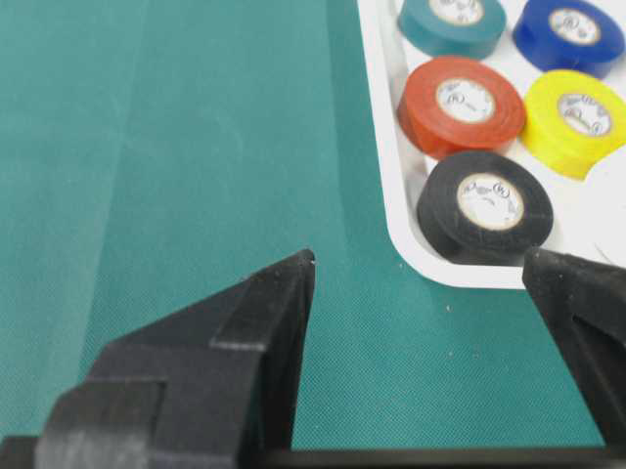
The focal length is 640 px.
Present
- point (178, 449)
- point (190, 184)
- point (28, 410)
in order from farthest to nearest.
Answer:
point (190, 184), point (28, 410), point (178, 449)

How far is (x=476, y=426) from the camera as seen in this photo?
0.298 m

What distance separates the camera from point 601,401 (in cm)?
13.1

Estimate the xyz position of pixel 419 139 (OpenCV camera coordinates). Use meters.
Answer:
(0.065, -0.062, 0.377)

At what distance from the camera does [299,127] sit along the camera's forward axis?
0.383m

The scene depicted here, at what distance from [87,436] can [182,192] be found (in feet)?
0.927

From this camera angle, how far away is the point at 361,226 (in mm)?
350

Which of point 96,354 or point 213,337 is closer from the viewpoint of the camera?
point 213,337

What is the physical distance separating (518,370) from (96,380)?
10.84 inches

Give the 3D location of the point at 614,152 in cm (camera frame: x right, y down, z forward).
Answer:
(17.6, -5.2, 36.5)

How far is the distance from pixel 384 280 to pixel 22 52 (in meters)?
0.256

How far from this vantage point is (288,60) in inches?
16.21

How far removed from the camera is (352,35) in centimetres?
43.3

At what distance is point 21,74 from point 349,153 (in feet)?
0.653

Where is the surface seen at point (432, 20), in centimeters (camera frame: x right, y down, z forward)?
(8.2, -14.9, 42.2)

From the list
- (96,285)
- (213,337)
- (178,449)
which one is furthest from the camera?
(96,285)

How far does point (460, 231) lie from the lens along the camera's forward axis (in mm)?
331

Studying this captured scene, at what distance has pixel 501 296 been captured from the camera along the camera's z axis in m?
0.339

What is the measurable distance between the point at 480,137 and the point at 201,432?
0.329 m

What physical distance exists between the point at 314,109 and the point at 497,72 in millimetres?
118

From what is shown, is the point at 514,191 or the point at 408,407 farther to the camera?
the point at 514,191

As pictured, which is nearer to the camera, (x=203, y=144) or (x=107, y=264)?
(x=107, y=264)

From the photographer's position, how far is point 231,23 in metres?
0.422
